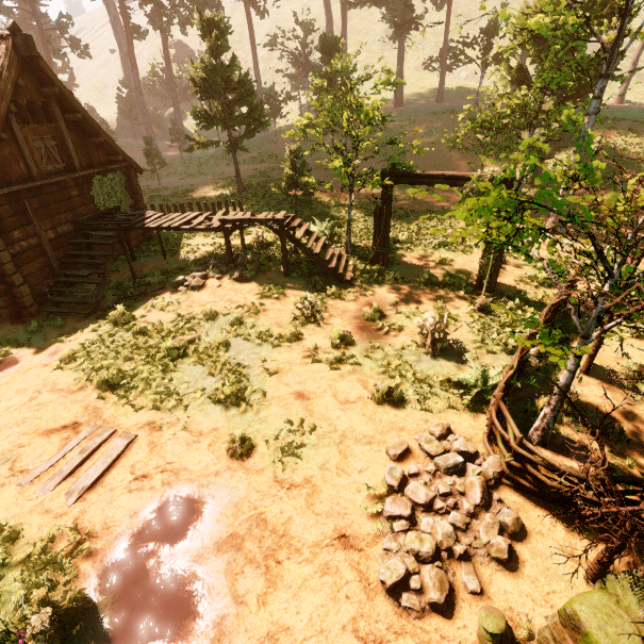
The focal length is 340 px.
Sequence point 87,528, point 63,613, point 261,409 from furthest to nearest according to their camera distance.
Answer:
point 261,409, point 87,528, point 63,613

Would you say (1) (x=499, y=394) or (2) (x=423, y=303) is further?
(2) (x=423, y=303)

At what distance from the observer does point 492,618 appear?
12.6 ft

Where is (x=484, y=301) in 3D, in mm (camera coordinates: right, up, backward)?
(4755, 603, -10023)

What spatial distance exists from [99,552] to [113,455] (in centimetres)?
168

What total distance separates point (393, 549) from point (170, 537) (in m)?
3.19

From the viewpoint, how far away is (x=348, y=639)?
13.2ft

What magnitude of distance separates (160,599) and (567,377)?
6.53 metres

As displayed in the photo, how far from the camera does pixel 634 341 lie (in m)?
9.08

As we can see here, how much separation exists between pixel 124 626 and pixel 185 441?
2675 millimetres

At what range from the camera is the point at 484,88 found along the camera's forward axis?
16958 mm

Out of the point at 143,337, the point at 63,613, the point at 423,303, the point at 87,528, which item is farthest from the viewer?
the point at 423,303

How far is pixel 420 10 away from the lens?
60.5 metres

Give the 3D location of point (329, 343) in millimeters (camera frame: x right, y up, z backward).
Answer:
(192, -556, -9078)

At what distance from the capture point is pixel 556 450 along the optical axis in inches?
238

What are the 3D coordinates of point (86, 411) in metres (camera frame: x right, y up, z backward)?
(-4.90, -1.85, -7.05)

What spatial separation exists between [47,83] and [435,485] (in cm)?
1714

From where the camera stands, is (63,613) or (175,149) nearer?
(63,613)

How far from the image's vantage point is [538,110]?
1621 centimetres

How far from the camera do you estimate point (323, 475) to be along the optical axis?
5756 mm

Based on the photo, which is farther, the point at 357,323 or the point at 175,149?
the point at 175,149

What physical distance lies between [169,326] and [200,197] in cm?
1488

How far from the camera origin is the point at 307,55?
35010 millimetres
